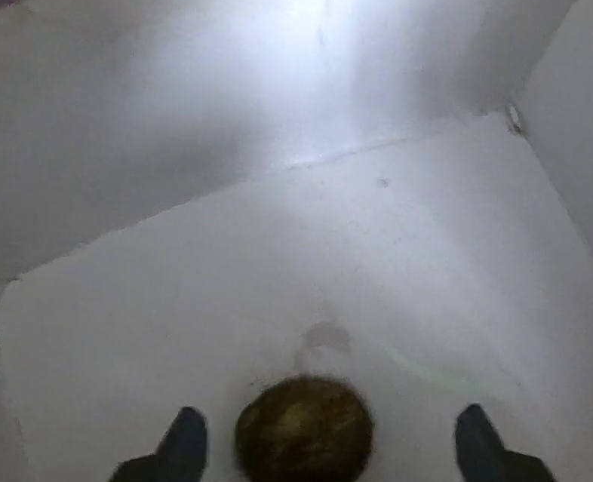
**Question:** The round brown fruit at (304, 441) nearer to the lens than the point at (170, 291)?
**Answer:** Yes

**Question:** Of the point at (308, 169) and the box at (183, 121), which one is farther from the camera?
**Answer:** point at (308, 169)

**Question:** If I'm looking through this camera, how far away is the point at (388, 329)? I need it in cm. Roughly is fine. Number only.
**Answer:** 17

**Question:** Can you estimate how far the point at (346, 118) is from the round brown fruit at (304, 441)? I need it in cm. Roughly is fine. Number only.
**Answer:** 12

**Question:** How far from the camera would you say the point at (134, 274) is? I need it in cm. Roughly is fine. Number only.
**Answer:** 18

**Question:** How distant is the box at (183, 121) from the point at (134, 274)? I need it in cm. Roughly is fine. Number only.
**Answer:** 6

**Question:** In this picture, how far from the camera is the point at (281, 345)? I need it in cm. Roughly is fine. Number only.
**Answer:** 17

